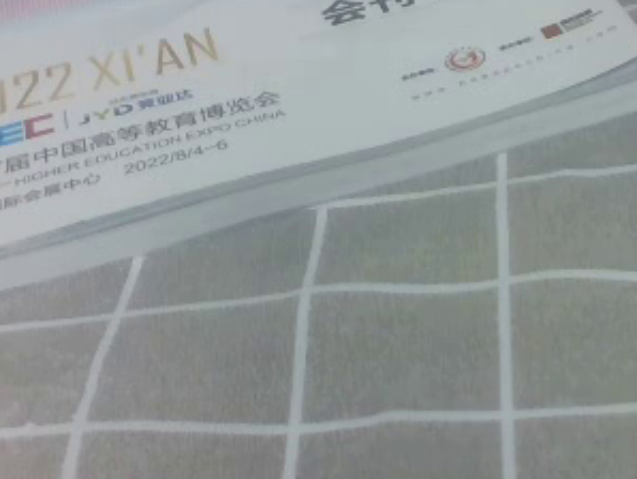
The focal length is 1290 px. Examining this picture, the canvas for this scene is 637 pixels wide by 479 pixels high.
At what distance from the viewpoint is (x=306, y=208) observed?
1.128 feet

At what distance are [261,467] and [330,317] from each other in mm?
46

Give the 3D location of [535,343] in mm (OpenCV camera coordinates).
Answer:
(50, 24, 293)

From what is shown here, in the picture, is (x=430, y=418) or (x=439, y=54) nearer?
(x=430, y=418)

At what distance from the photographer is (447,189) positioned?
13.36 inches

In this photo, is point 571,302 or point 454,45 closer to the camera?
point 571,302

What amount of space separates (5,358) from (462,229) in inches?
4.65

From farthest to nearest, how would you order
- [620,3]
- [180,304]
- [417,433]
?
[620,3], [180,304], [417,433]

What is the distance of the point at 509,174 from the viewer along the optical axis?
339 mm

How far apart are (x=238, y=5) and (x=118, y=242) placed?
0.093 metres

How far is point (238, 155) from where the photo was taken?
13.61 inches

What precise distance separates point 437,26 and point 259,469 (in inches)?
5.85

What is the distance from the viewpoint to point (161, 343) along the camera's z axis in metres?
0.318

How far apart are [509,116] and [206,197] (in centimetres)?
8.3

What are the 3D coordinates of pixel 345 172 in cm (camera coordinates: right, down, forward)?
(0.7, -1.8, 34.2)

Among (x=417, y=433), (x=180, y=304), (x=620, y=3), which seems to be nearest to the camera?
(x=417, y=433)

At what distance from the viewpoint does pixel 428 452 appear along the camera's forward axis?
276 mm

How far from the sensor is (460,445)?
275 mm

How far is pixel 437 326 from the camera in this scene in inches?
11.97

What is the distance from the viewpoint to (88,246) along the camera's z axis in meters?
0.341

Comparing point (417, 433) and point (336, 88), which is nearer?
point (417, 433)

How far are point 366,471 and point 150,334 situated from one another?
73 mm

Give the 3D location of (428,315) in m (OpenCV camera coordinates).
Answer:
(0.026, 0.018, 0.307)
